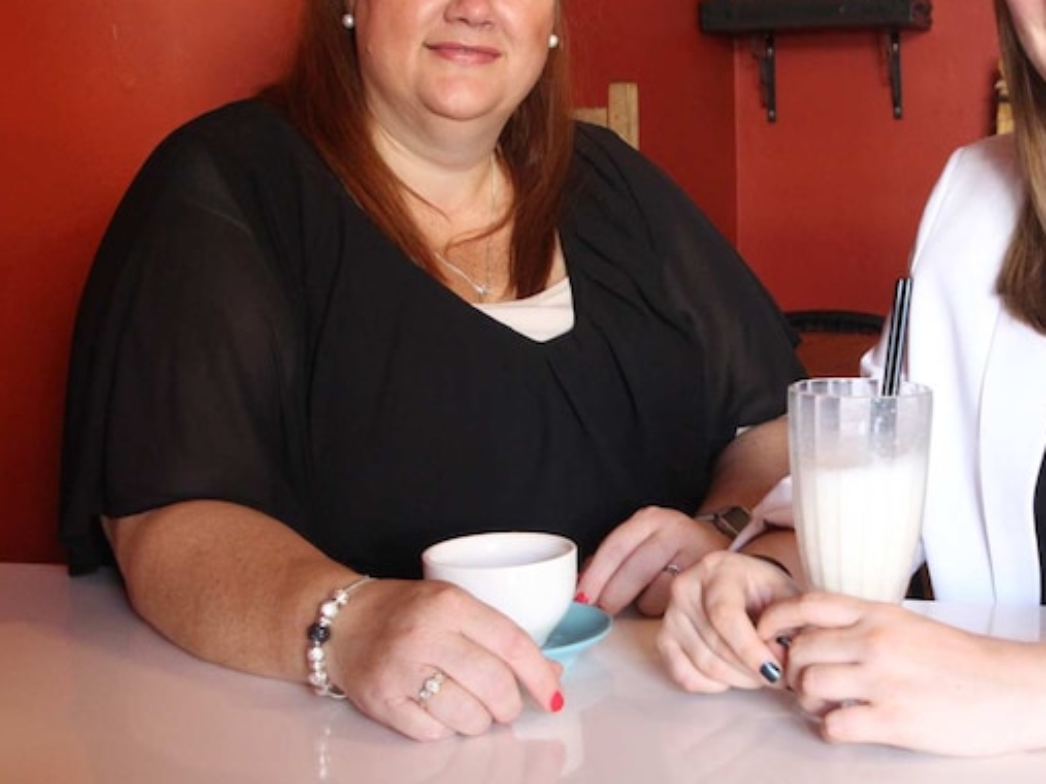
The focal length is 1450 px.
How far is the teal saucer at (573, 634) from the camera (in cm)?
111.4
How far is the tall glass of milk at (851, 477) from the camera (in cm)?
108.5
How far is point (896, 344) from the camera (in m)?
1.242
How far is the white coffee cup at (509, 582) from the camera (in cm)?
106.6
